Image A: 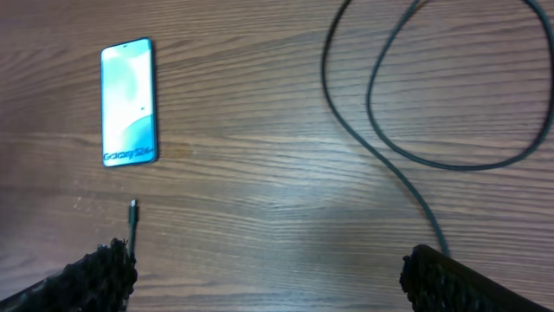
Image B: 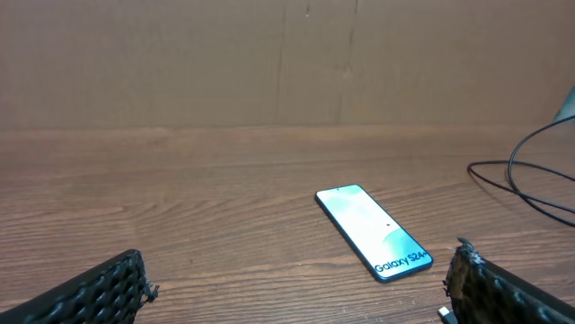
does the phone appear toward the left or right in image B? right
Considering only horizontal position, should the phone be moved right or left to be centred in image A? right
